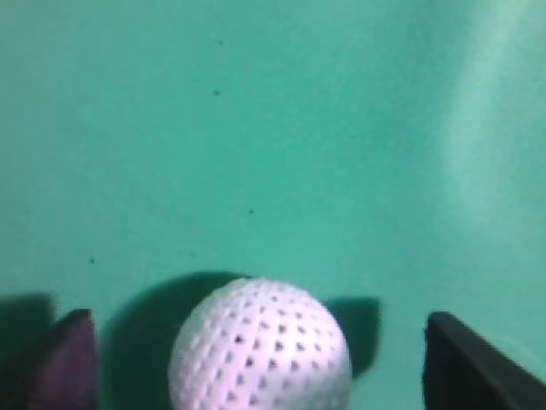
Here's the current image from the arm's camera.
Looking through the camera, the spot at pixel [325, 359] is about 10.8 cm away.
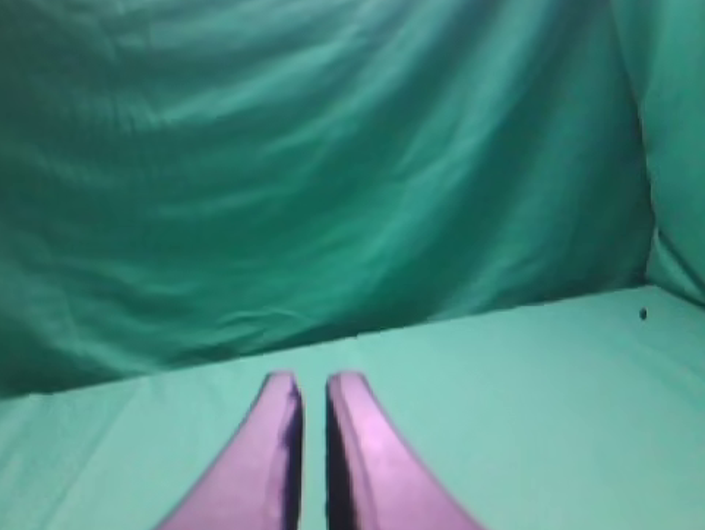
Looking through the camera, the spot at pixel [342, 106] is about 67.1 cm away.
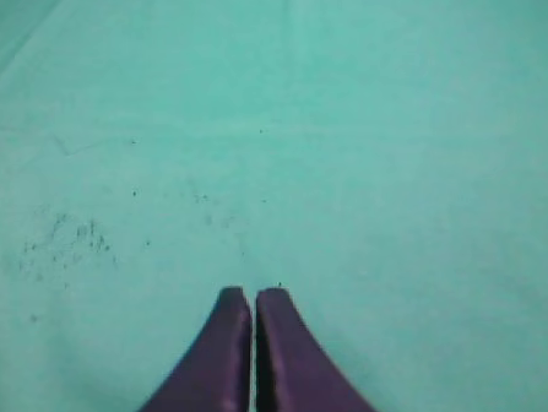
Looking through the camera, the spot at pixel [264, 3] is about 53.5 cm away.
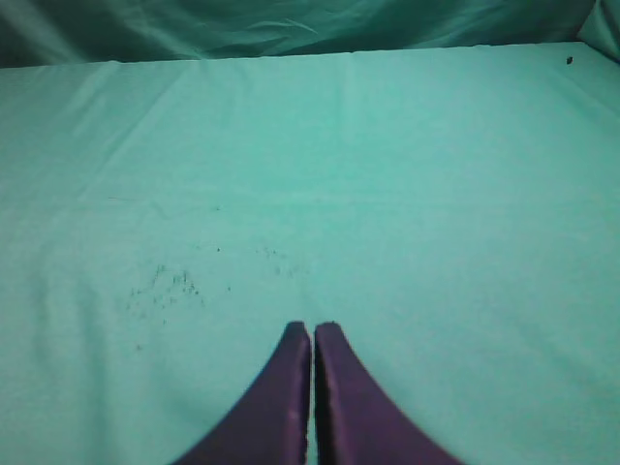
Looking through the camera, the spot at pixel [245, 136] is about 49.8 cm away.
